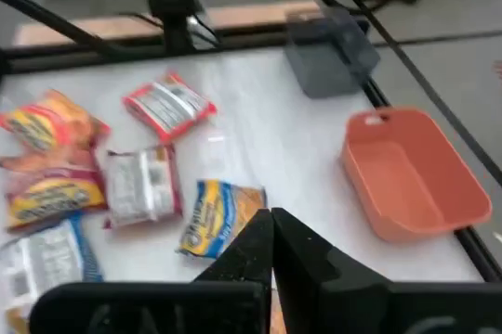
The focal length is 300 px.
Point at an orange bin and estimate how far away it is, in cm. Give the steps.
Position in the image: (425, 199)
Opposite edges: (360, 196), (456, 151)
Apparent size = √((456 - 360)² + (196 - 151)²) = 106 px
Physical size ≈ 15.1 cm
Distance from the camera = focal length · physical size / apparent size = 300 · 15.1 / 106 = 42.7 cm
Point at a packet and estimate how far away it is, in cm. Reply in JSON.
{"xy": [165, 103], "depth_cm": 52.6}
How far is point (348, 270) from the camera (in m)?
0.06
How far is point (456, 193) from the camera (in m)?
0.43
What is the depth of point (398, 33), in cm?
218.6
